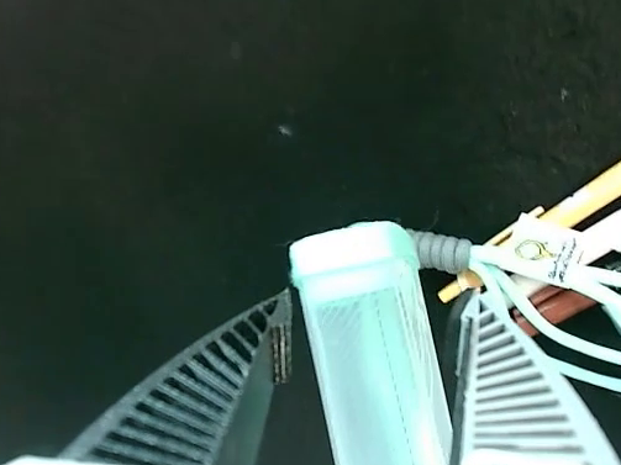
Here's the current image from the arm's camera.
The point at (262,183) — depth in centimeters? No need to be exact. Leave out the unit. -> 34
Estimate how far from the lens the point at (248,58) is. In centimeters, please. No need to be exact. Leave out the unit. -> 36
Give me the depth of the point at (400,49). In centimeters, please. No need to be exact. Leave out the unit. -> 32
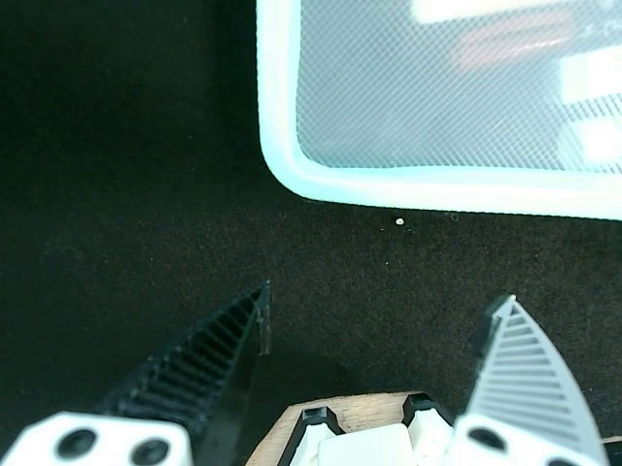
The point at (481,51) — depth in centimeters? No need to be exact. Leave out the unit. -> 19
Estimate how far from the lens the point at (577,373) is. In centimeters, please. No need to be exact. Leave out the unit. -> 24
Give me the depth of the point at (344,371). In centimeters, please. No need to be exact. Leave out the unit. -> 24
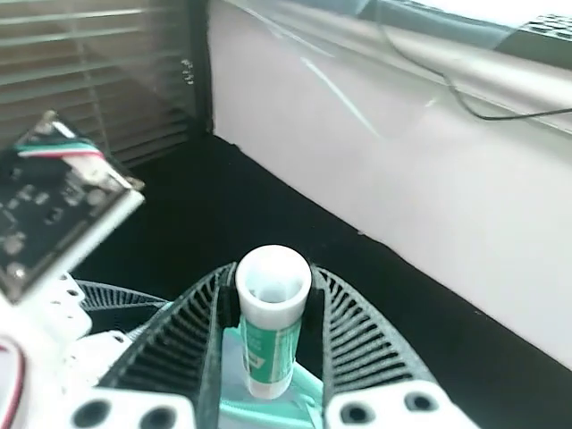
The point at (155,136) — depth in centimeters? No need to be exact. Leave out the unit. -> 73
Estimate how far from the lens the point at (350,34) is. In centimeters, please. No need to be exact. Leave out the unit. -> 39
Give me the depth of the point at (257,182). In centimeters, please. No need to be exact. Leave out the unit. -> 67
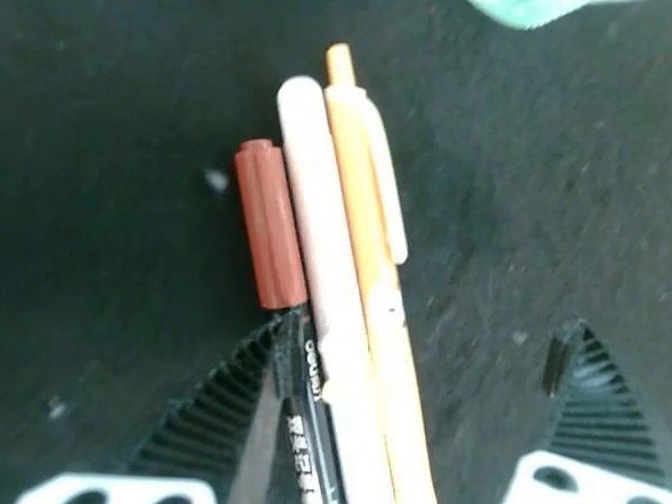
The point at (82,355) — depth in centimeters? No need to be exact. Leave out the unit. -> 12
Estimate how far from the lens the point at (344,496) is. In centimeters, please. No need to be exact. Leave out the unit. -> 13
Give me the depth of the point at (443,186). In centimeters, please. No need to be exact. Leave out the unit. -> 16
